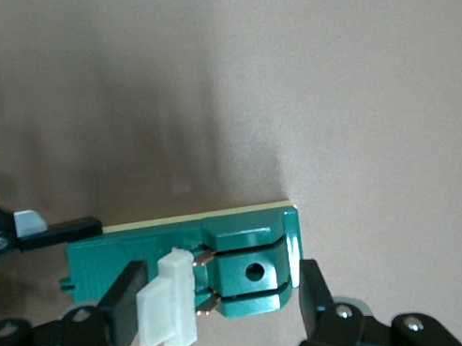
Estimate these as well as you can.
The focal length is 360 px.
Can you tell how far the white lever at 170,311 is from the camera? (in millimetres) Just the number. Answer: 137
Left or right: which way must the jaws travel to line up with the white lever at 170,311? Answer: left
